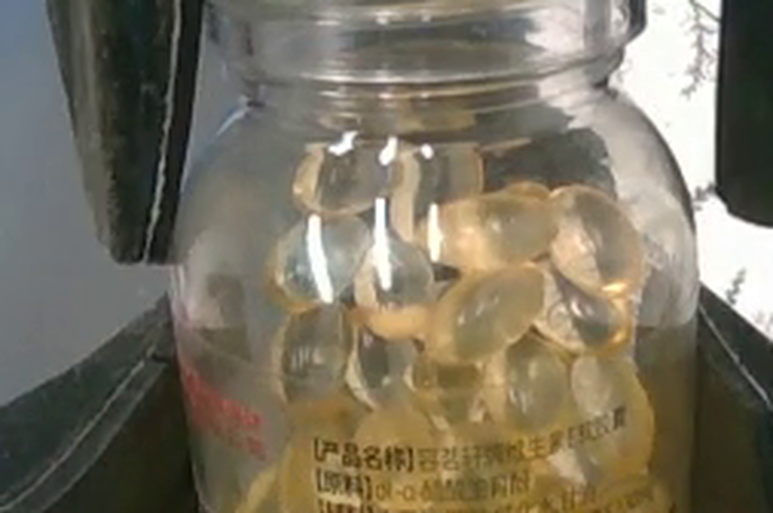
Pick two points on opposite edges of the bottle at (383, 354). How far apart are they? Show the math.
True span ≈ 4.6 cm
Edge pixels: (178, 354), (692, 354)
Span in the image = 692 − 178 = 514 px
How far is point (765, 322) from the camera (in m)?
0.320
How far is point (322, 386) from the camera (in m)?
0.097
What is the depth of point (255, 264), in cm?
9.9
